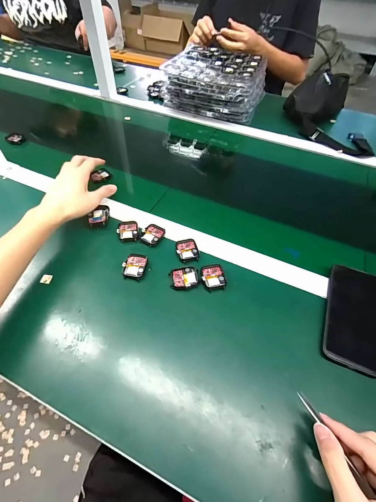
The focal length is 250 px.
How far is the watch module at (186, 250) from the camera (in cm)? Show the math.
Edges: (187, 239), (187, 262)
Actual size: about 4.1 cm
Size in the image = 262 - 239 = 23 px
Depth = focal length * actual size / size in the image = 250 * 4.1 / 23 = 44.6 cm
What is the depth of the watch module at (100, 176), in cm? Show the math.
Edges: (90, 180), (110, 173)
Actual size: about 4.9 cm
Size in the image = sqrt((110 - 90)^2 + (180 - 173)^2) = 21 px
Depth = focal length * actual size / size in the image = 250 * 4.9 / 21 = 58.3 cm
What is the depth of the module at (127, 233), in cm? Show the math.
Edges: (116, 232), (138, 232)
Actual size: about 4.2 cm
Size in the image = 138 - 116 = 22 px
Depth = focal length * actual size / size in the image = 250 * 4.2 / 22 = 47.7 cm
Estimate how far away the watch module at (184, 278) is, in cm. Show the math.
Edges: (170, 277), (198, 277)
Actual size: about 4.6 cm
Size in the image = 198 - 170 = 28 px
Depth = focal length * actual size / size in the image = 250 * 4.6 / 28 = 41.1 cm
